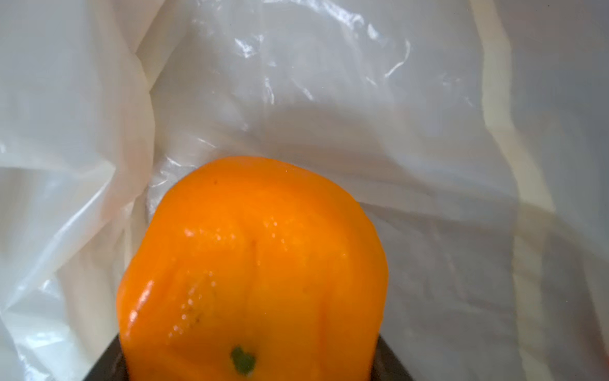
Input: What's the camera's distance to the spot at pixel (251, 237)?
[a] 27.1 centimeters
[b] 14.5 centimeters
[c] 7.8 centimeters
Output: [c] 7.8 centimeters
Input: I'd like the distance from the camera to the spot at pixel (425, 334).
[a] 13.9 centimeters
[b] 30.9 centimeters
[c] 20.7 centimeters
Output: [a] 13.9 centimeters
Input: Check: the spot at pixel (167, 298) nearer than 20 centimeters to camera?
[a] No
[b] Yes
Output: [b] Yes
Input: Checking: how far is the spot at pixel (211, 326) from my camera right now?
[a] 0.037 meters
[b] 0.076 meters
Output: [b] 0.076 meters
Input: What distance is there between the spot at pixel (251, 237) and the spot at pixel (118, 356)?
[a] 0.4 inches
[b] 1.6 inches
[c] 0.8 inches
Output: [b] 1.6 inches
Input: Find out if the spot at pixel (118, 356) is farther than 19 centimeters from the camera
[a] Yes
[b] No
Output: [b] No
